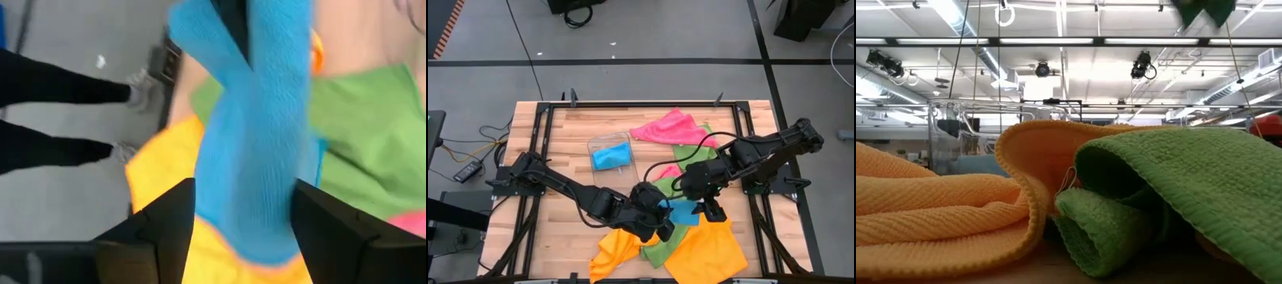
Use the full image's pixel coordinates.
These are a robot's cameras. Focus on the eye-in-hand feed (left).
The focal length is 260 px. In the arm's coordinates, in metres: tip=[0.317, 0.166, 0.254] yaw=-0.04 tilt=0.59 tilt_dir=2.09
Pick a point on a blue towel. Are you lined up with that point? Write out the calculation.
Blue towel: pixel (257, 135)
Going straight down, the gripper lands at: (244, 186)
Error right in the image ≈ 0.007 m
Error up in the image ≈ 0.021 m
Image right, in the arm's axes = (cos(yaw), sin(yaw)) = (cos(-0.04), sin(-0.04)) = (0.999, -0.040)
Image up, in the arm's axes = (-sin(yaw), cos(yaw)) = (0.040, 0.999)
Move = error right × image right + error up × image up = 0.007 × (0.999, -0.040) + 0.021 × (0.040, 0.999) = (0.008, 0.021) m
Target = tip + move = (0.317, 0.166) + (0.008, 0.021) = (0.325, 0.187) m
Length of the move = √(0.008² + 0.021²) = 0.022 m
Lined up (within 0.02 m)? 0.022 ≥ 0.02, so no
